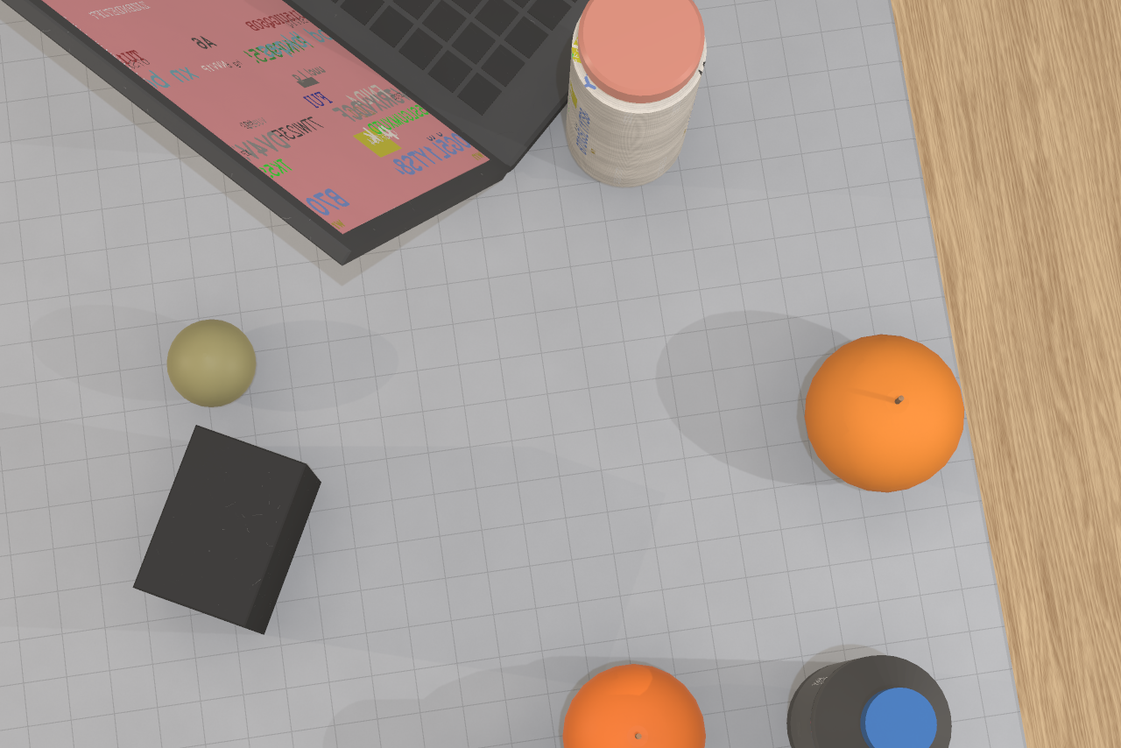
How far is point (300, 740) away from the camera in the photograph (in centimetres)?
98.4

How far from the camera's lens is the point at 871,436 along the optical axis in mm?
949

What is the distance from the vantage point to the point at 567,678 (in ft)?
3.254

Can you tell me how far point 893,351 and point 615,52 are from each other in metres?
0.198

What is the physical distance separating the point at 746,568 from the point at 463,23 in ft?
1.015

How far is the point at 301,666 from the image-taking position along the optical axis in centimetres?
99.0

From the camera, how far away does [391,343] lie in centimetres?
101.9

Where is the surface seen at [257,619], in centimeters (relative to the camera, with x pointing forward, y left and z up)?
(95.1, 14.1, -11.4)

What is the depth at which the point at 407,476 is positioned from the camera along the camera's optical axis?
100.7 cm

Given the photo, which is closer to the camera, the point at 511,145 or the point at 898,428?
the point at 898,428

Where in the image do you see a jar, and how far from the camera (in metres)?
[633, 87], 0.887 metres

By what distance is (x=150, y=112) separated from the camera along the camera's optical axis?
858 millimetres

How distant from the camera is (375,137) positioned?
0.954m

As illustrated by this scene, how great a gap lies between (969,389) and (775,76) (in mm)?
833

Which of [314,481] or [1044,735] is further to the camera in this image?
[1044,735]

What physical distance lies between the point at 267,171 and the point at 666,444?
26.2 cm

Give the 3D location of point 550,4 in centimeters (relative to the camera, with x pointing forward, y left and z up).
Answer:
(103.7, 0.5, 18.8)

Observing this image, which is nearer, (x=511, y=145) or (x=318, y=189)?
(x=318, y=189)
